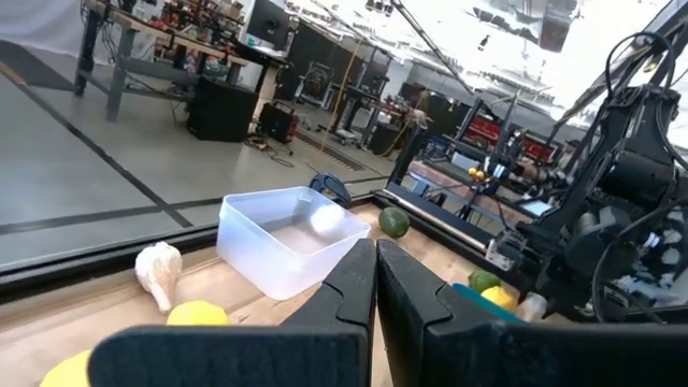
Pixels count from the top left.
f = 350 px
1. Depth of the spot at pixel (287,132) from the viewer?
463.5 centimetres
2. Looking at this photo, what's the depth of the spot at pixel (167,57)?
356.7 centimetres
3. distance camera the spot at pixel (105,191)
202.8 centimetres
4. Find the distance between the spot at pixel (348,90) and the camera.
526.1 centimetres
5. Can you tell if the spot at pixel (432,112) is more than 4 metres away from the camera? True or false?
true
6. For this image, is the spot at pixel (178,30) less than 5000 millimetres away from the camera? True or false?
true
